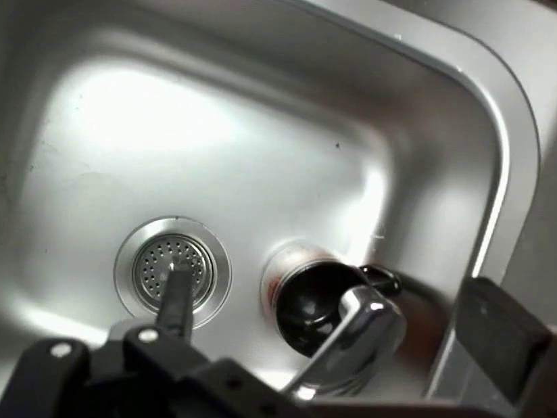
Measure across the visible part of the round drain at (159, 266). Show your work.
Physical span ≈ 12.2 cm
Edges: (117, 259), (230, 279)
Span in the image = √((230 − 117)² + (279 − 259)²) = 115 px
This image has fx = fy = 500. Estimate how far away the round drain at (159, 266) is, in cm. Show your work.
Depth = focal length × physical span ÷ span in the image = 500 × 12.2 ÷ 115 = 53.0 cm
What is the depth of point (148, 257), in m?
0.52
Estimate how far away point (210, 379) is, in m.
0.10
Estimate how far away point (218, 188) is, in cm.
51.9
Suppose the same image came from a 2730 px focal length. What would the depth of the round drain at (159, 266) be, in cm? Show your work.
Depth = focal length × physical span ÷ span in the image = 2730 × 12.2 ÷ 115 = 289.6 cm
